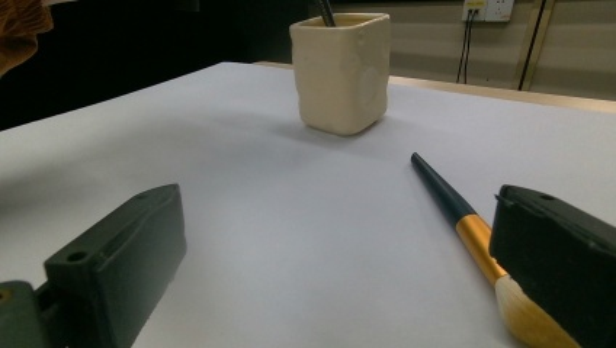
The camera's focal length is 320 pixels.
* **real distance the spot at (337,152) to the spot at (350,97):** 5.5 centimeters.
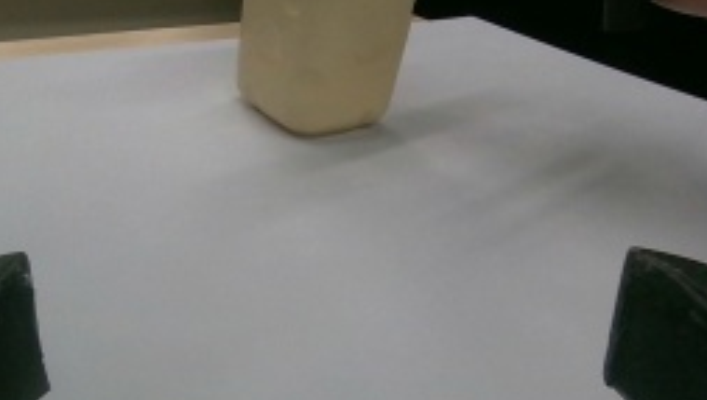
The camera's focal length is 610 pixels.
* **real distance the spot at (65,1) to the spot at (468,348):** 152.8 centimeters.
